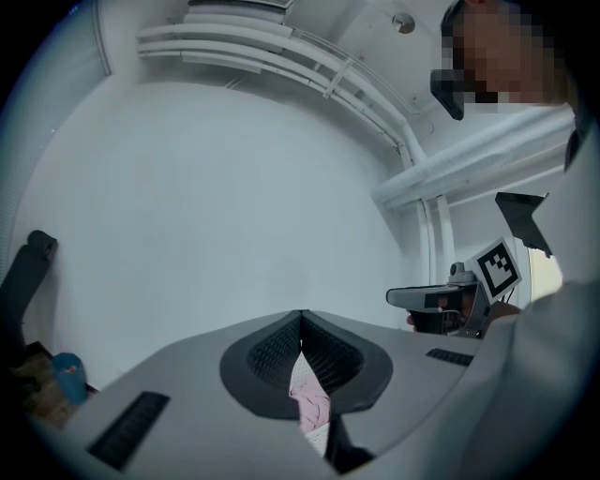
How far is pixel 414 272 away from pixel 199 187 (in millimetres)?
1880

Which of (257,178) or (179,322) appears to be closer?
(179,322)

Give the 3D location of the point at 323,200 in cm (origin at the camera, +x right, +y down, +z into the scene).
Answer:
(17.0, -28.7, 97.0)

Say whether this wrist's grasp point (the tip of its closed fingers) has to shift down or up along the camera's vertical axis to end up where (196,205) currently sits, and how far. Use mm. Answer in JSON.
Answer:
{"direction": "up", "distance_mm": 237}

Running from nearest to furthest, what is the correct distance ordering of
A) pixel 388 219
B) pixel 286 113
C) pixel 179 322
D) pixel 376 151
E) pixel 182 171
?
pixel 179 322 → pixel 182 171 → pixel 286 113 → pixel 388 219 → pixel 376 151

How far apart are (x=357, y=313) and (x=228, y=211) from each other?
1.08 m

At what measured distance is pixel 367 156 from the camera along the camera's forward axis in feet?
4.41

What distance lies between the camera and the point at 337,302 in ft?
2.86

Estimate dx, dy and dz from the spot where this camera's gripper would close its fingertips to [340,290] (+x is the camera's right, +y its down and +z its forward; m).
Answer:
(0.266, 0.279, 0.790)

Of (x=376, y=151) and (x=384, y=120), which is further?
(x=376, y=151)

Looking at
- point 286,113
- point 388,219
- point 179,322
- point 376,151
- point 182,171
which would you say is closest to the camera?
point 179,322

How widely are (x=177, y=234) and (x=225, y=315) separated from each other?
1.539 feet

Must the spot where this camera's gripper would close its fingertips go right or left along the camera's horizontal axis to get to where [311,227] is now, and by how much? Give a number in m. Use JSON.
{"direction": "right", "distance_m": 0.067}

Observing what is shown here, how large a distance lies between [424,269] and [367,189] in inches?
33.65

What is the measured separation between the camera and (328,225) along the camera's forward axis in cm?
94.6

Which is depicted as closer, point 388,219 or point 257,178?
point 257,178

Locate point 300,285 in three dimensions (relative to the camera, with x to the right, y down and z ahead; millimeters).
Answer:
(3, 259, 794)

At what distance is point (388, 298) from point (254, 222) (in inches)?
27.92

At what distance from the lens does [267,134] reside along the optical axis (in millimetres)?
883

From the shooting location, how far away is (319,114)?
1174 millimetres

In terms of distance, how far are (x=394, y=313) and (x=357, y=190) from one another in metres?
1.19

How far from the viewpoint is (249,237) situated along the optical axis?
0.73m

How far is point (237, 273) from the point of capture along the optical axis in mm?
671

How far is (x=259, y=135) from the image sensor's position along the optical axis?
0.85 metres

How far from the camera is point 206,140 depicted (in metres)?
0.70

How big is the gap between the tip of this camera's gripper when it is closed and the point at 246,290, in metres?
0.66

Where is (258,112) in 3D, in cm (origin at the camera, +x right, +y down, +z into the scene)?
(-33.7, -104.6, 88.9)
